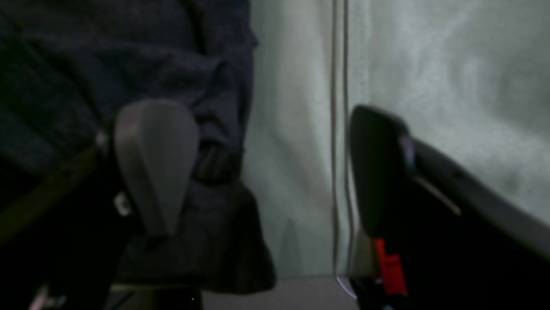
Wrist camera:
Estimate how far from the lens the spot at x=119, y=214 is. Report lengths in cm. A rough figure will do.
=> Looks like 8 cm.
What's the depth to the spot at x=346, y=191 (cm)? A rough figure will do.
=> That's 18 cm.
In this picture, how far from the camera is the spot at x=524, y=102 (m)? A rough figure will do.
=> It's about 0.19 m away.
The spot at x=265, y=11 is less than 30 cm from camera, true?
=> yep
